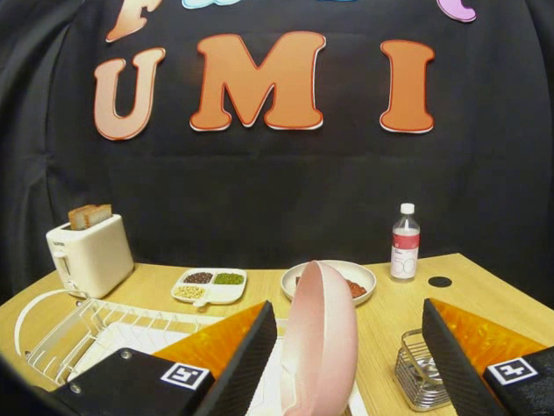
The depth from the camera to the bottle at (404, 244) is 52.8 cm.
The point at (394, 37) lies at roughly 59.0 cm from the camera.
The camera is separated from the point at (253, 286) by 59.2 cm.
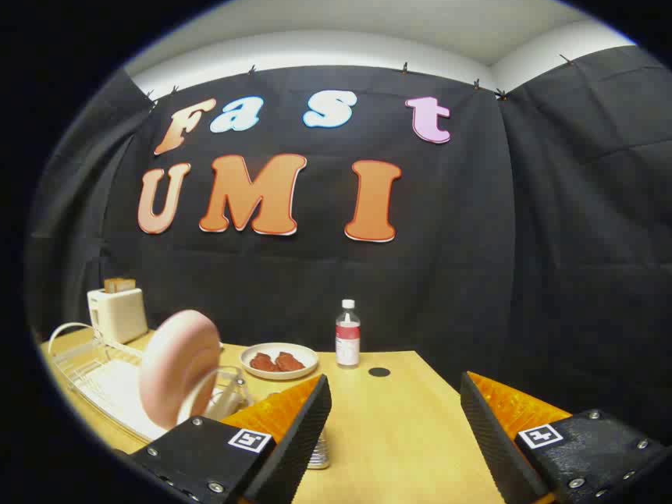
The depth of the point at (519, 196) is 70.7 cm.
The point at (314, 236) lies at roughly 76.0 cm from the camera.
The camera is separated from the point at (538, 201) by 62.1 cm.
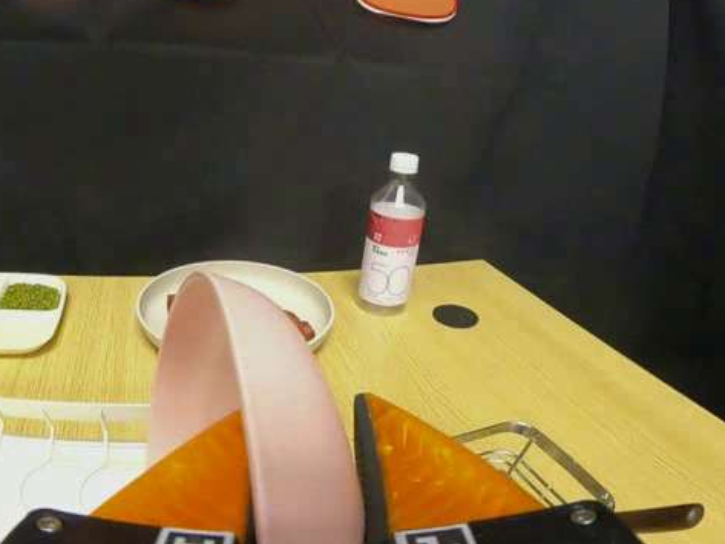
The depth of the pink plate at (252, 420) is 10.6 cm.
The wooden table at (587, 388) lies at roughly 43.0 cm from the camera.
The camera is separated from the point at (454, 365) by 46.5 cm.
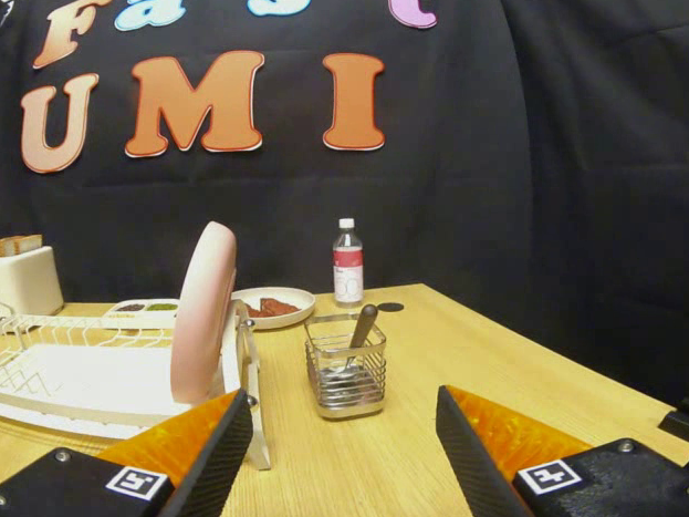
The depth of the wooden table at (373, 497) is 20.8 cm.
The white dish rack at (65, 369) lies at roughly 35.8 cm from the camera.
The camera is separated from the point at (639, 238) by 62.6 cm.
